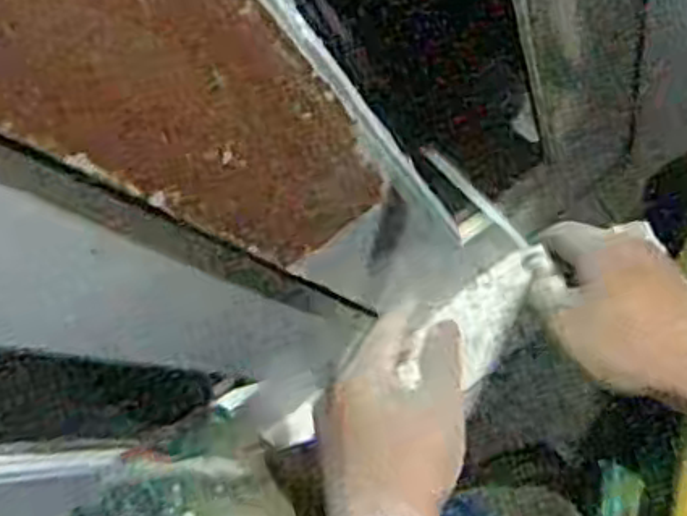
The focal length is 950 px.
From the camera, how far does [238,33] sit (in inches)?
15.08

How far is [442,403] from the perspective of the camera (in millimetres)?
521

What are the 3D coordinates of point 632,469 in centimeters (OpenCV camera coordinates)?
(16.5, 12.2, 52.7)

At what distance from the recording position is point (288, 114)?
46.2 centimetres

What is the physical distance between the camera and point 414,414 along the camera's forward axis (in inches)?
20.32

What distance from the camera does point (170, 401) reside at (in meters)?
0.777

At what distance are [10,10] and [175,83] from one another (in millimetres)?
87

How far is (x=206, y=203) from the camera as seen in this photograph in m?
0.495

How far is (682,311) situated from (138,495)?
0.345 m

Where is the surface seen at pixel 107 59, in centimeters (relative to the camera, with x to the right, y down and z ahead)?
(-7.6, -6.9, 35.3)

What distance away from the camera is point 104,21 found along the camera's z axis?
33.6cm

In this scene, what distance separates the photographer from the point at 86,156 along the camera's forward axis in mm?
396

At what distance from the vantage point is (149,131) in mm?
407

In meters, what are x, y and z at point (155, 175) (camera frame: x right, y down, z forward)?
(-0.074, -0.036, 0.439)
